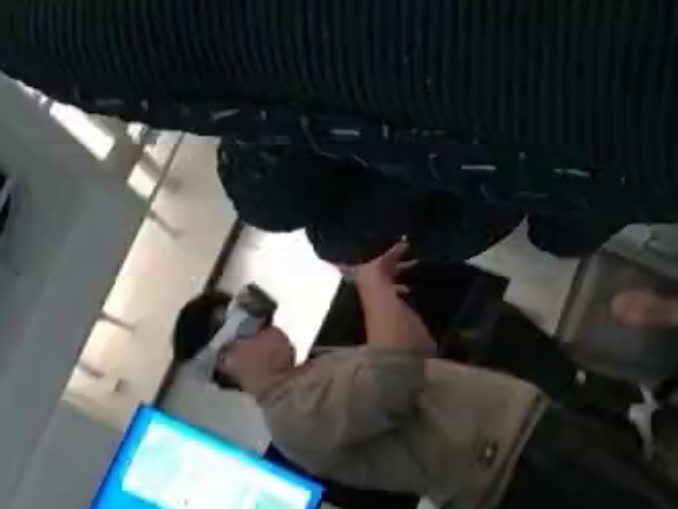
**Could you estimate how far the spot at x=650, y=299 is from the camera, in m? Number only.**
4.26

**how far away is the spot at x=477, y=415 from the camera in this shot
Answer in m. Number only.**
1.61

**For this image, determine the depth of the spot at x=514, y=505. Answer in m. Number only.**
1.58

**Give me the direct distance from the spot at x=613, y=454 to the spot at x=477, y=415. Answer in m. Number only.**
0.30

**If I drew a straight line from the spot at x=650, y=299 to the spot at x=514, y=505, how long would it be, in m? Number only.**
2.99

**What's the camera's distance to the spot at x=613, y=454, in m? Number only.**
1.64

